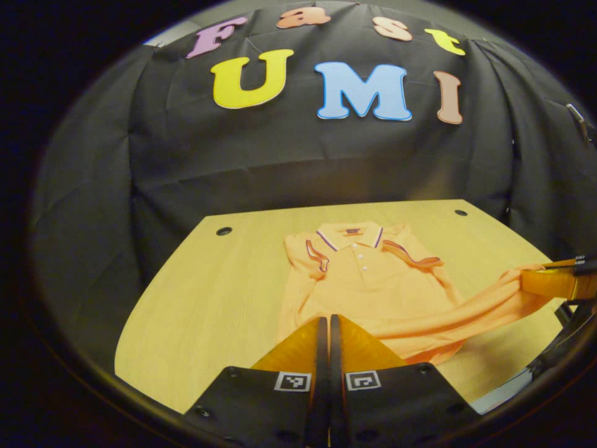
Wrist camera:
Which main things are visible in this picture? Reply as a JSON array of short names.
["table", "polo shirt", "black curtain", "colourful letters", "gripper fingers", "square markers"]
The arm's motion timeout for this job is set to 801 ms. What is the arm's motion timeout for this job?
801 ms
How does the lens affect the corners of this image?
Dark, from a round fisheye view
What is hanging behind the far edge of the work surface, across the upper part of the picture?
It is a black cloth backdrop.
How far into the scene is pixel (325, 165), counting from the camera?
about 72.9 centimetres
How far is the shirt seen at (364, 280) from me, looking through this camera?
about 37.3 centimetres
